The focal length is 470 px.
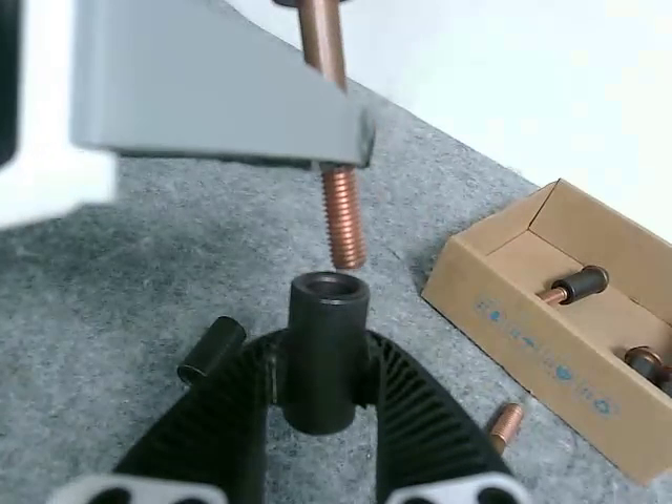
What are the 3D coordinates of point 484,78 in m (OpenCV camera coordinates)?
(0.132, -0.169, 0.459)

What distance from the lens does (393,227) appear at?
35.4 centimetres

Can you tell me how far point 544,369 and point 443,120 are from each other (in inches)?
12.68

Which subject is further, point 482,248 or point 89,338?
point 482,248

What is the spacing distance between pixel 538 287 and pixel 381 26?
334 millimetres

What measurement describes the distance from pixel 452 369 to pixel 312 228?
0.438ft

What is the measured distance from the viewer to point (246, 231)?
31.2 centimetres

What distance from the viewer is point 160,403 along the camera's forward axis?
21.2 centimetres

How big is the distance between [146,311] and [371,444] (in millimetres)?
132

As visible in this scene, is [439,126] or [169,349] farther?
[439,126]

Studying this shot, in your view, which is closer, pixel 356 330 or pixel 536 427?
pixel 356 330

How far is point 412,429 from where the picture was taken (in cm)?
9.1

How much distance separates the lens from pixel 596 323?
321 mm

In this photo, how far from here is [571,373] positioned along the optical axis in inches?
9.50

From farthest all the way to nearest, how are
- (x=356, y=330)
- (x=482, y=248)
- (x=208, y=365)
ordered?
(x=482, y=248) > (x=208, y=365) > (x=356, y=330)

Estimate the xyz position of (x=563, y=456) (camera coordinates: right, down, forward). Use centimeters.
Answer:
(10.9, 10.3, 24.0)

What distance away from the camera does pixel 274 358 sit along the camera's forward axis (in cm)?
11.2

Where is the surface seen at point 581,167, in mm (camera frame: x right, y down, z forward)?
(212, -78, 432)

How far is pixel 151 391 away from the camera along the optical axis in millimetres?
215

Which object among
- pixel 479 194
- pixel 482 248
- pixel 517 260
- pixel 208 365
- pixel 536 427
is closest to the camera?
pixel 208 365

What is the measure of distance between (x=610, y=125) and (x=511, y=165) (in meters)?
0.094

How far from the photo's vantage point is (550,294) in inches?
12.44

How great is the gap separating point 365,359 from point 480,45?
41.6cm
